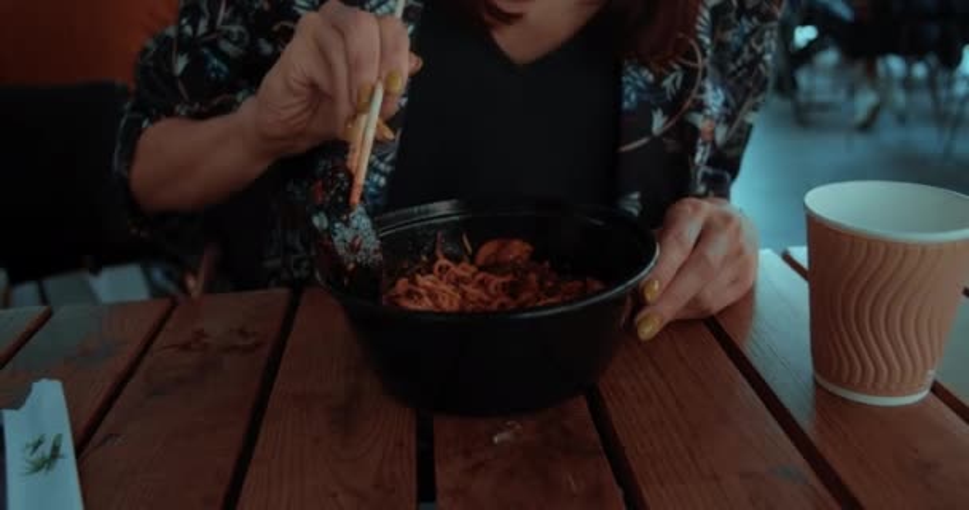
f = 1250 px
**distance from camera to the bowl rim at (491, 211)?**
67 cm.

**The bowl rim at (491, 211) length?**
18 cm.

